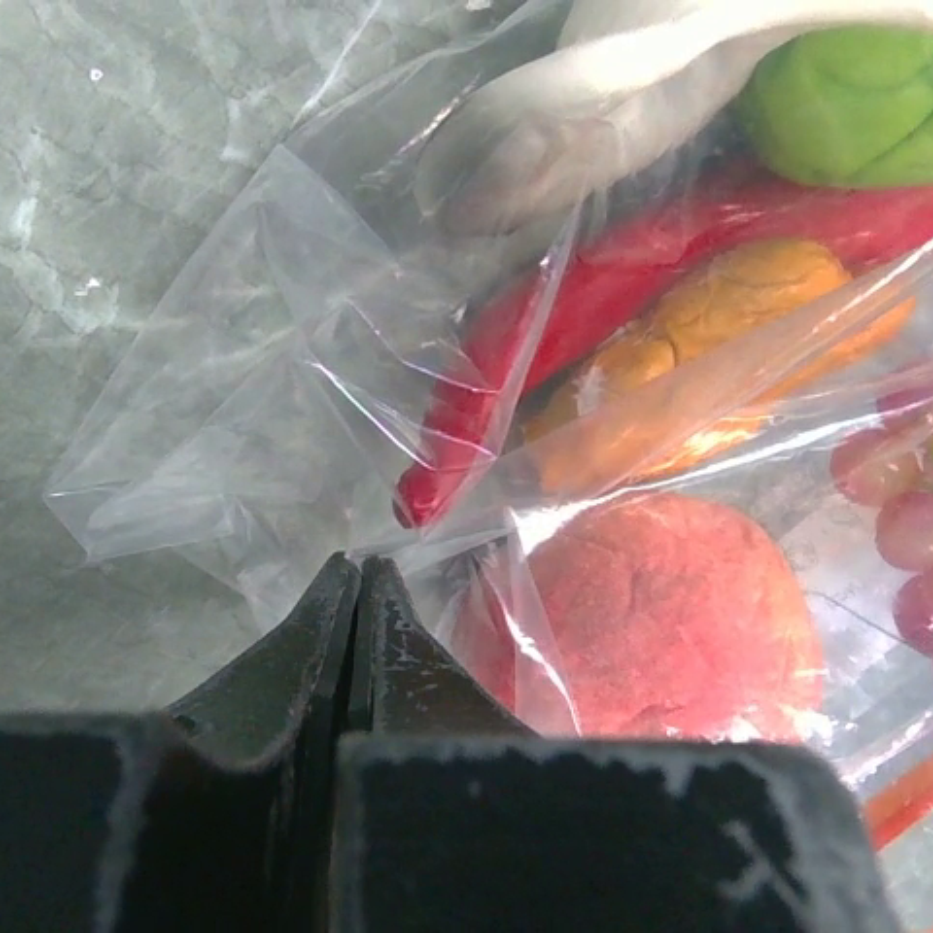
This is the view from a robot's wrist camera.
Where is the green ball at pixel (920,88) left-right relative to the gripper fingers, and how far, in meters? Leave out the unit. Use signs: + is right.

+0.09

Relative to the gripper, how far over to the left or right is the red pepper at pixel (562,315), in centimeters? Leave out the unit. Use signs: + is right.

+4

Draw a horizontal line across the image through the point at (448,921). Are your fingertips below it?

No.

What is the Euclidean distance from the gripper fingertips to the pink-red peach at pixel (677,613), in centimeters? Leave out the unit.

7

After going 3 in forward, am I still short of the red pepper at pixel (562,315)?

No.

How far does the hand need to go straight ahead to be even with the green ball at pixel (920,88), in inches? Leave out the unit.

2

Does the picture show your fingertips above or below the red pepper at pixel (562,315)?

Below.

